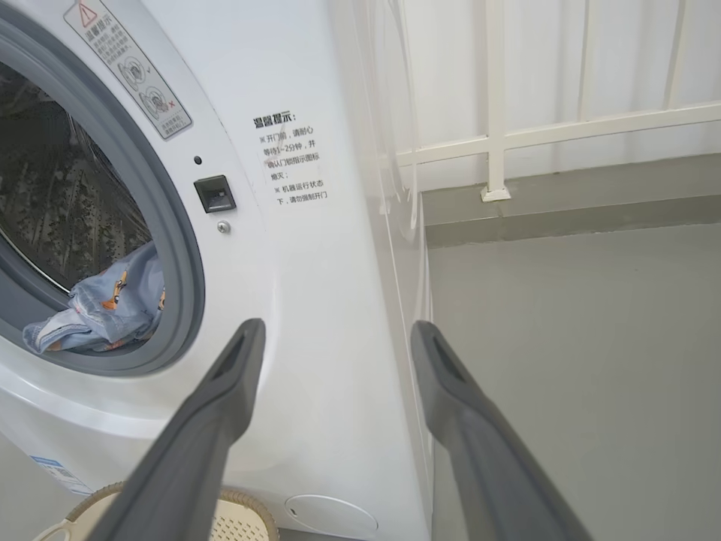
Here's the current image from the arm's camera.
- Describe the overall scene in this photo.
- A white front-loading washing machine stands on a grey floor with its door opening in view and a blue patterned cloth at the drum's edge. A cream basket sits below it, and a white railing runs along a low ledge behind. Two grey gripper fingers reach in from the bottom of the view.
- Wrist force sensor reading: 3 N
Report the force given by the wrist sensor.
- 3 N
- What's the range from the camera to the white railing at (597, 121) in mm?
- 861 millimetres
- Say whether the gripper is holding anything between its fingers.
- No, it is empty.
- Please give distance of the white railing at (597, 121) from pixel (399, 447). Measure in mm.
- 894 millimetres
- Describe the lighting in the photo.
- Bright, even light
- Does pixel (416, 516) lie farther from the camera than pixel (194, 115)? Return a boolean.
- True
